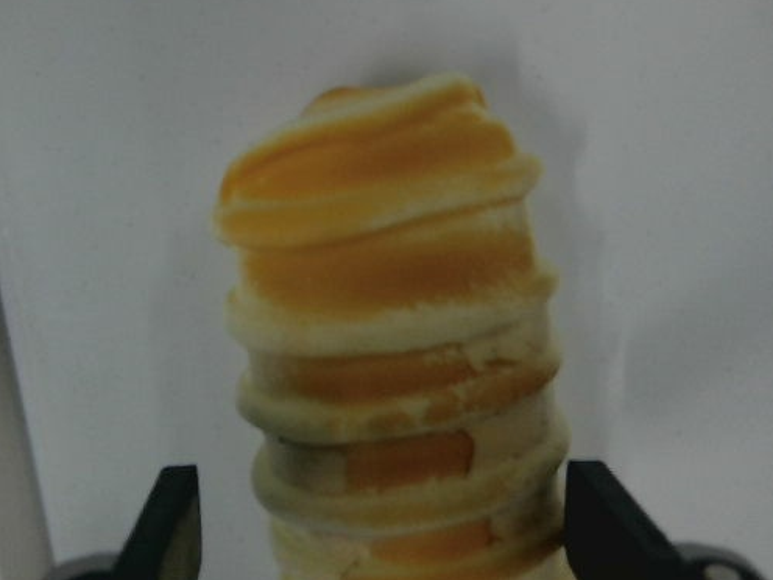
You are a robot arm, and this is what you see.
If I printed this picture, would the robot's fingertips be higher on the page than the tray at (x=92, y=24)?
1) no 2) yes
1

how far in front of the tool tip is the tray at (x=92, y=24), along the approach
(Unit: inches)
0.3 inches

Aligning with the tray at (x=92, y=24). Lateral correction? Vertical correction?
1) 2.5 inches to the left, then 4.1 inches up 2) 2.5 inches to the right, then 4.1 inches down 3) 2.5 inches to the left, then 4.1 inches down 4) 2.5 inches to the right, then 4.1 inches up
1

